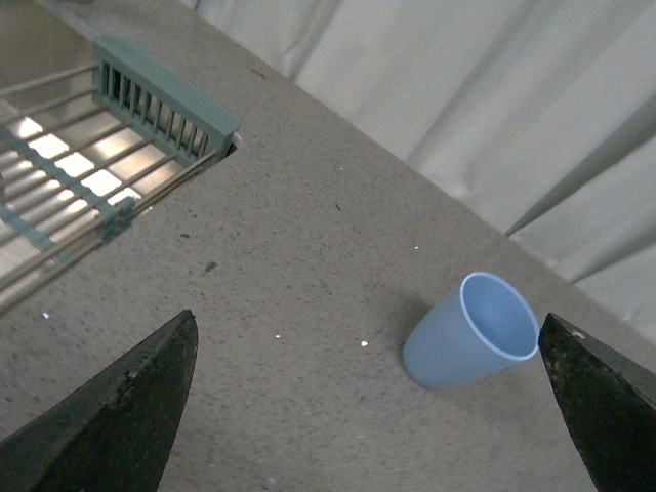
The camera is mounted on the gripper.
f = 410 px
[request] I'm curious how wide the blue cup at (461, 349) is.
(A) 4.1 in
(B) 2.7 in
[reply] B
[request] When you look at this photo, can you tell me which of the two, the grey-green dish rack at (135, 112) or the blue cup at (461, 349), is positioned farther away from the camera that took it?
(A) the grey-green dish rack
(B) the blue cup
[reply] A
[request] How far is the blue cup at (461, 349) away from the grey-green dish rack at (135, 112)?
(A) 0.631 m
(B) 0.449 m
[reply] B
